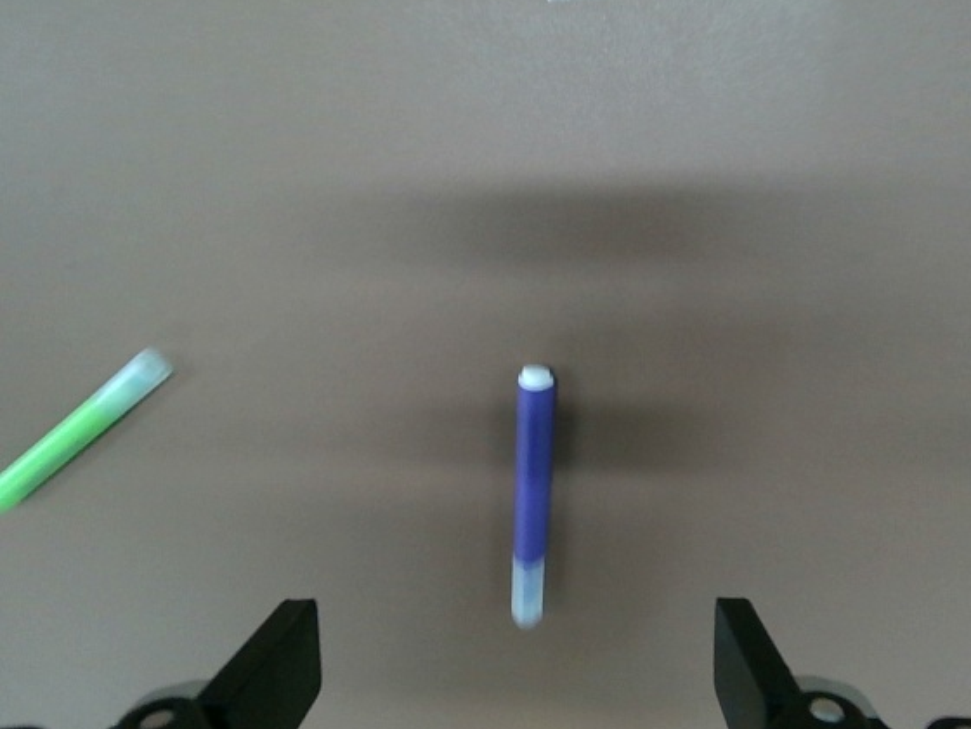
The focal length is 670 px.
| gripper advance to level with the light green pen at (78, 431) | 15 cm |
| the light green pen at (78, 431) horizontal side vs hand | left |
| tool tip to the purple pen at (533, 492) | 14 cm |
